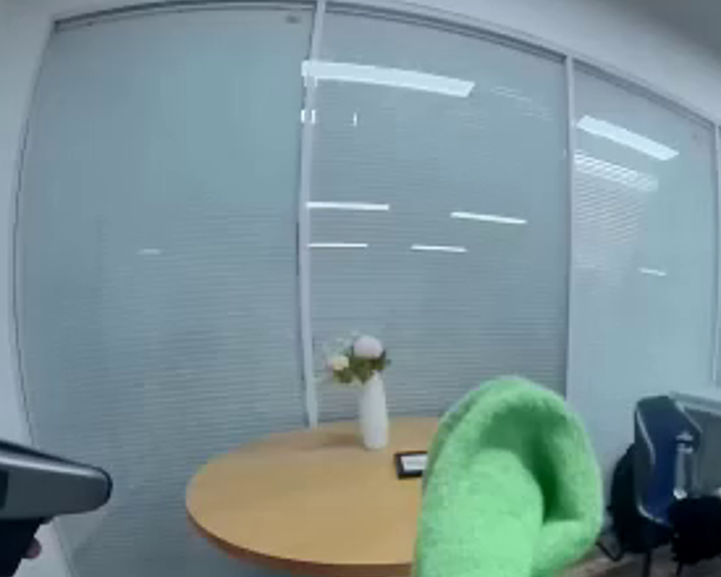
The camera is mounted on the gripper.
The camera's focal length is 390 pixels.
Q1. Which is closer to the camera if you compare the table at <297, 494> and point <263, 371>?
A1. The table at <297, 494>, by the look of it.

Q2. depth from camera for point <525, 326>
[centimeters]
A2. 155.2 centimeters from the camera.

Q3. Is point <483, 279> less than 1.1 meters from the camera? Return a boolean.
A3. false

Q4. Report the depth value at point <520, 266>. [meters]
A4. Roughly 1.575 meters.

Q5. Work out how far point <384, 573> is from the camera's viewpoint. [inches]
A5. The depth is 17.2 inches.

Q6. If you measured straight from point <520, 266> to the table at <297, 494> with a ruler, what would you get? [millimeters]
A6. That's roughly 1260 millimeters.

